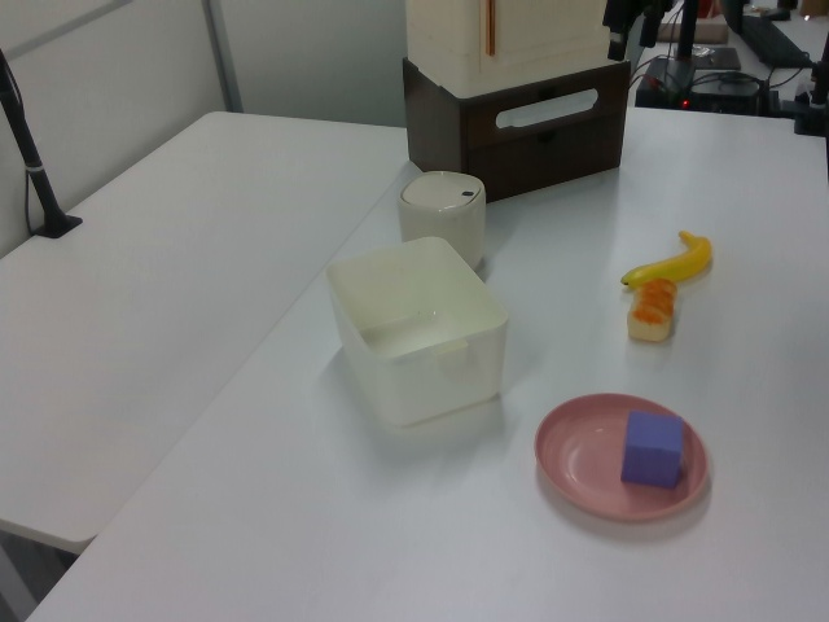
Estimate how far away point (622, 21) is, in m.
1.005
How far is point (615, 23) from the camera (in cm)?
101.0
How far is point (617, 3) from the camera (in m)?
0.998
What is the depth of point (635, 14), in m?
1.019
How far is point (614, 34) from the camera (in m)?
1.032
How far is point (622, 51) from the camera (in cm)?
104.3
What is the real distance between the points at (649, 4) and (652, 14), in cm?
4.8
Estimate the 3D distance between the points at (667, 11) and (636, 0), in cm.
10.0
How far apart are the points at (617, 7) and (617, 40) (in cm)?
4.7
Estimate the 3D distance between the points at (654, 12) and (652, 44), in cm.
4.3
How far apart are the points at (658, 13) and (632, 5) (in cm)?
6.8
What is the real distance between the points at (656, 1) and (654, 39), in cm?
5.2
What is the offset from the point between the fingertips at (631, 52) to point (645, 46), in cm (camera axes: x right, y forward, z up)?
2.8, 2.7, 1.8
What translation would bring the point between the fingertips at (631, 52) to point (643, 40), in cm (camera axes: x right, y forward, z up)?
2.4, 2.7, 2.5
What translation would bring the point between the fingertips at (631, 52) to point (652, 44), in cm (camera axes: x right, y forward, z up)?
3.5, 2.1, 1.8
